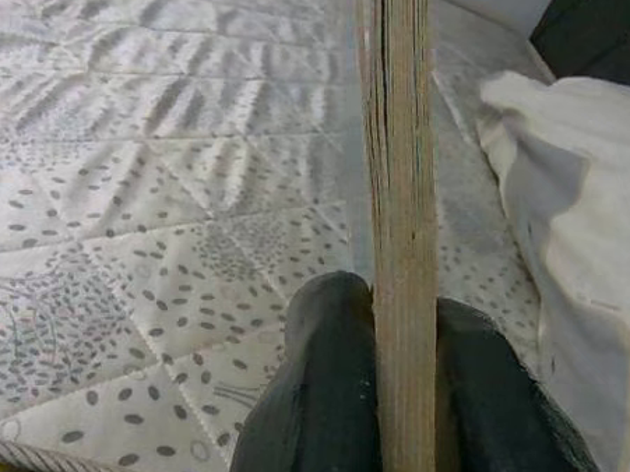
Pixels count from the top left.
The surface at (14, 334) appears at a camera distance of 29.6 cm.
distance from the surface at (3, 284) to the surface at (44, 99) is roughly 20.2 cm
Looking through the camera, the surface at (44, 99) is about 46.4 cm away.
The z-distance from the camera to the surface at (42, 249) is 34.6 cm.
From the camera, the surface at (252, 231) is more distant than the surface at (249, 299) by 5.7 cm.
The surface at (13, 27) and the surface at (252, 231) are 30.0 cm apart.
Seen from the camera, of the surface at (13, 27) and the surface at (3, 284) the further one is the surface at (13, 27).
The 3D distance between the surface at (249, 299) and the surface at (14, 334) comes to 13.6 cm.
